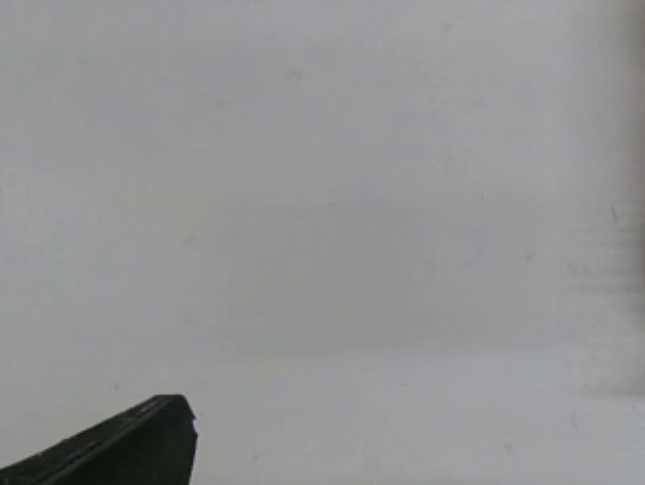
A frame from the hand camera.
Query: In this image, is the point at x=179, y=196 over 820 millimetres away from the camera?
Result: No.
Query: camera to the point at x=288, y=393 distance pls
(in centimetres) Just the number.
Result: 31.0
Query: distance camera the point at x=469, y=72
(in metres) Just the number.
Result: 0.312
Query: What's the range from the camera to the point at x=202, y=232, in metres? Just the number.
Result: 0.332
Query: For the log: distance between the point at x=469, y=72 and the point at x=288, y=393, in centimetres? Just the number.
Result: 13.8
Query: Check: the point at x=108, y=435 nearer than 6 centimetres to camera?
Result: No.
